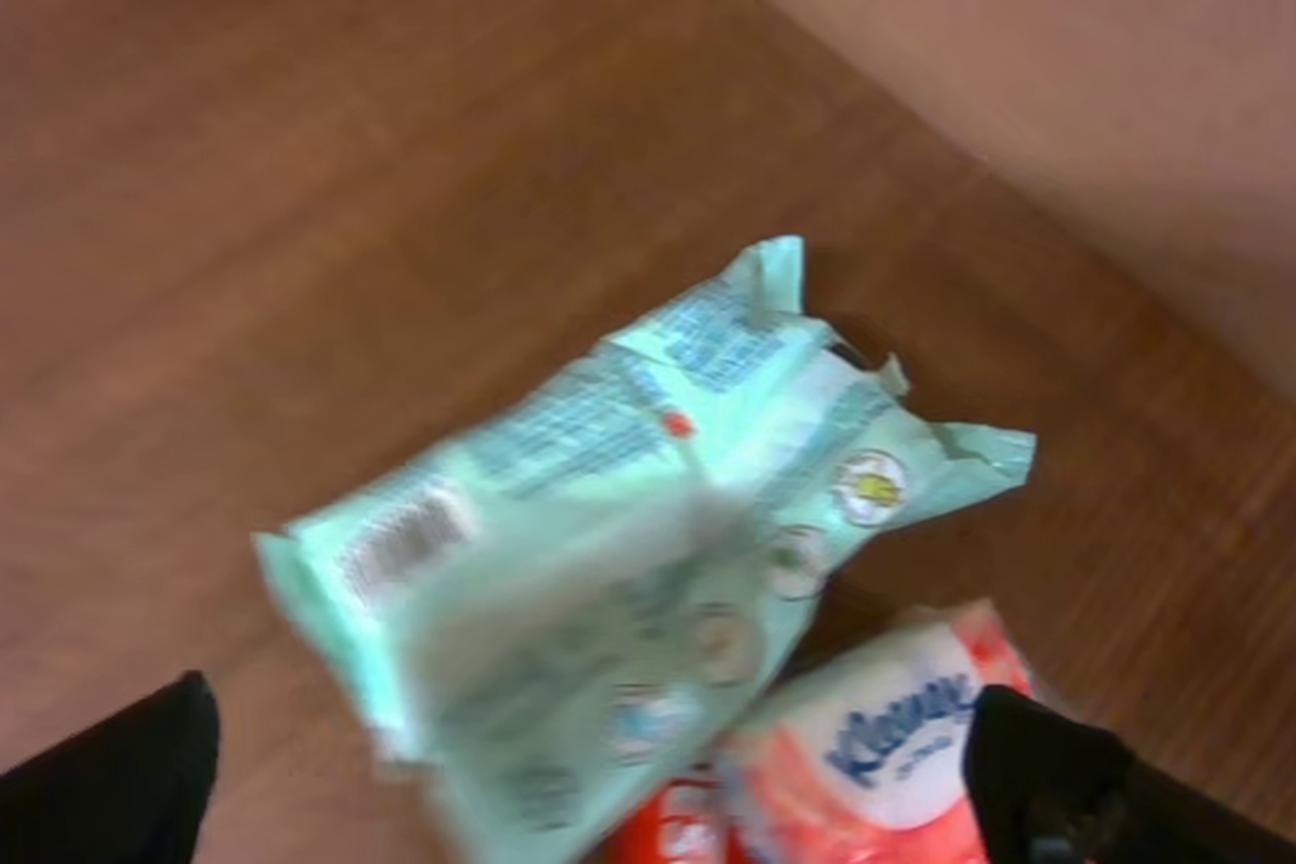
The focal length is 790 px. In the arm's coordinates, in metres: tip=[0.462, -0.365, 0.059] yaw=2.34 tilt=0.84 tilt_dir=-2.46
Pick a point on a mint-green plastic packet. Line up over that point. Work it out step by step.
Mint-green plastic packet: pixel (547, 595)
Where the gripper would land: (561, 740)
Offset right in the image: about -0.004 m
Offset up in the image: about 0.025 m
Image right, in the arm's axes = (cos(yaw), sin(yaw)) = (cos(2.34), sin(2.34)) = (-0.696, 0.718)
Image up, in the arm's axes = (-sin(yaw), cos(yaw)) = (-0.718, -0.696)
Move = offset right * image right + offset up * image up = -0.004 * (-0.696, 0.718) + 0.025 * (-0.718, -0.696) = (-0.015, -0.020) m
New position = tip + move = (0.462, -0.365) + (-0.015, -0.020) = (0.447, -0.385) m
Distance to move = sqrt((-0.015)^2 + (-0.020)^2) = 0.025 m
Lined up already (within 0.02 m)? 0.025 >= 0.02, so no
